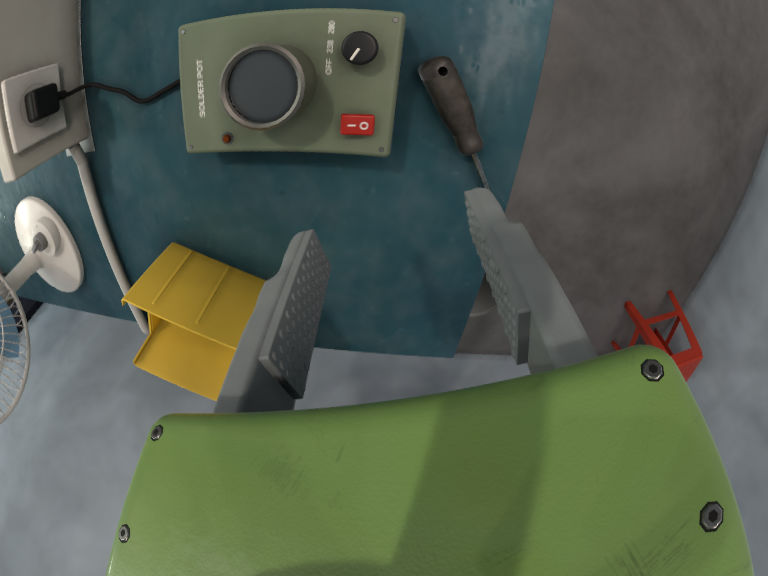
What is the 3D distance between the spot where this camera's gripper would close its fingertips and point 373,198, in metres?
0.219

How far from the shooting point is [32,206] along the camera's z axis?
31.0cm

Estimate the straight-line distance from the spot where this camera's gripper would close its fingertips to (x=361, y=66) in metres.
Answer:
0.168

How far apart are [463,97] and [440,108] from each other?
0.024m

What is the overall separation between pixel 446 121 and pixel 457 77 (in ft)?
0.144

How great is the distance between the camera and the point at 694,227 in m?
1.122

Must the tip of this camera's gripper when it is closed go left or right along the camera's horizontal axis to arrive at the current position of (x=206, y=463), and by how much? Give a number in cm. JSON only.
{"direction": "left", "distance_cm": 3.6}

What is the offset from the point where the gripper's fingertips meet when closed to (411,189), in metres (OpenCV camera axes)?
(0.026, -0.077, 0.199)

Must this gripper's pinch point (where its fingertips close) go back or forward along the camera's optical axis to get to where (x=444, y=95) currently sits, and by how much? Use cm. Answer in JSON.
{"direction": "forward", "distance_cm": 10.7}

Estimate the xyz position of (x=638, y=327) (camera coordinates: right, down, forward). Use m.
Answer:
(1.332, 0.207, 1.352)

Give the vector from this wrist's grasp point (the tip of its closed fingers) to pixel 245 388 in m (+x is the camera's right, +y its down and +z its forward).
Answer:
(-0.039, 0.054, -0.068)

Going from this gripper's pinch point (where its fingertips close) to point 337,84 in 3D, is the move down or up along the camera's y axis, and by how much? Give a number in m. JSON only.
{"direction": "up", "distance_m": 0.136}

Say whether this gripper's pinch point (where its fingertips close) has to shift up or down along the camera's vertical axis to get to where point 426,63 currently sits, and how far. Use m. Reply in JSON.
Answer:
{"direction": "up", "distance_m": 0.164}

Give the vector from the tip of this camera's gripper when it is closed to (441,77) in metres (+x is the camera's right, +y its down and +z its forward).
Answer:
(0.045, -0.151, 0.095)

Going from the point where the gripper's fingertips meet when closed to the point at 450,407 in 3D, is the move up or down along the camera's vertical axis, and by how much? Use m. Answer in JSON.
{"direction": "down", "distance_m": 0.046}

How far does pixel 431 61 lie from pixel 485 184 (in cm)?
14.0

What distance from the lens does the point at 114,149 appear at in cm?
29.3

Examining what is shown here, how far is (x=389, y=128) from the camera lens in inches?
10.03

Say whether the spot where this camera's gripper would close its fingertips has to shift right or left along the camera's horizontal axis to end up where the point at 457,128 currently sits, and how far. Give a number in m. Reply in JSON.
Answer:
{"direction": "right", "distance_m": 0.064}

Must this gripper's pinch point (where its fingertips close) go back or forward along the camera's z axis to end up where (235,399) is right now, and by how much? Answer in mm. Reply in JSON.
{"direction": "back", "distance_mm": 70}
